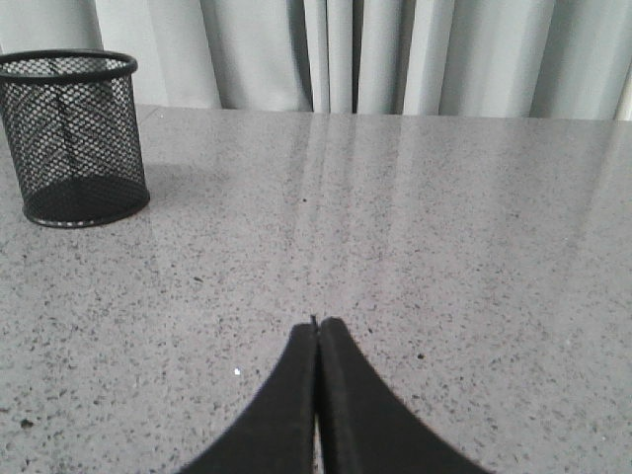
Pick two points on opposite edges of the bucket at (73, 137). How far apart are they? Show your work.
Physical size: about 12.7 cm
Edge pixels: (64, 49), (82, 227)
Size in pixels = sqrt((82 - 64)^2 + (227 - 49)^2) = 179 px
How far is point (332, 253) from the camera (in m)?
0.296
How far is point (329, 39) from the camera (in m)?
0.569
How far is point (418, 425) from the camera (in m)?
0.071
